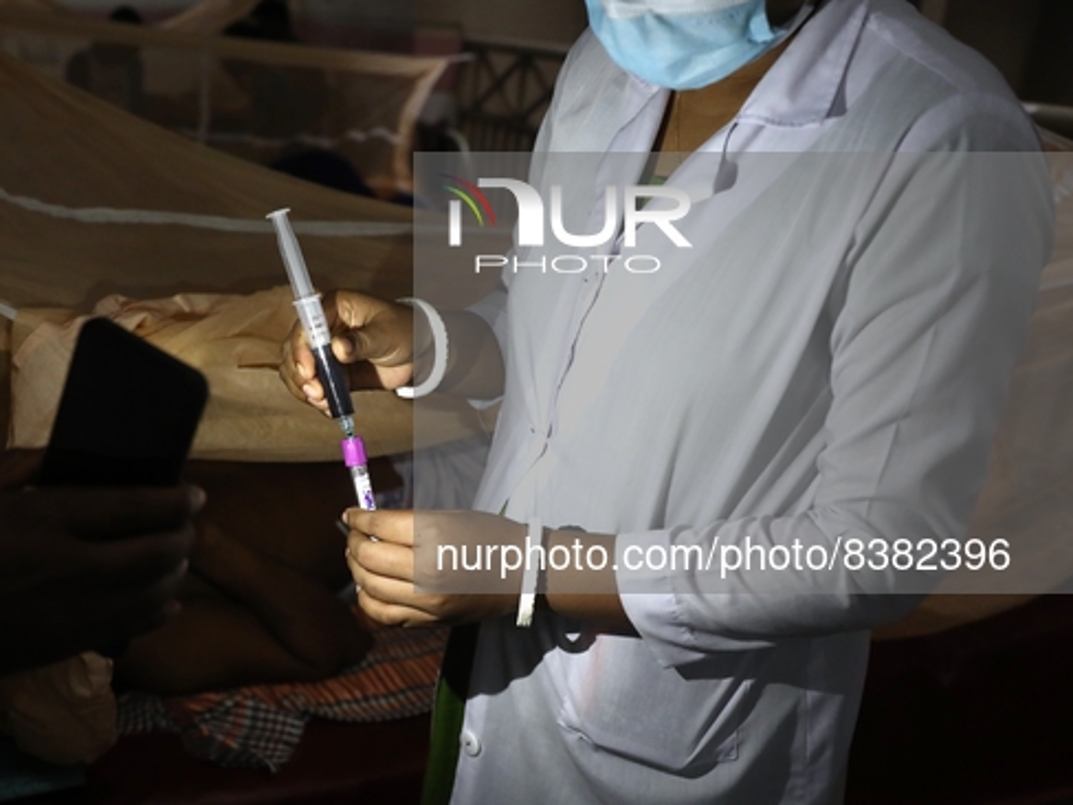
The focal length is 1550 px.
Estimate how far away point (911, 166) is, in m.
0.981
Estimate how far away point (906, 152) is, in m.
0.986
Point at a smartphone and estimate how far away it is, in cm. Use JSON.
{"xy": [124, 414], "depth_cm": 94.1}
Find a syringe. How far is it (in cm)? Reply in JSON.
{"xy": [315, 326], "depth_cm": 112.7}
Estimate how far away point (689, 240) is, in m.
1.075
